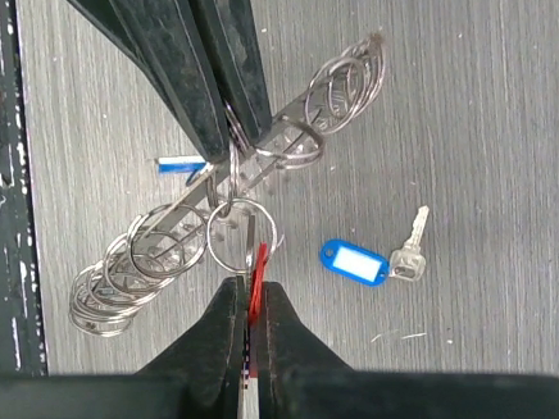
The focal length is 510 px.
Seen from the camera, point (164, 335) lies at a depth of 0.357 m.
Seen from the camera, point (142, 335) lies at a depth of 0.357 m.
Seen from the camera, point (175, 94) lies at a depth of 0.100 m.
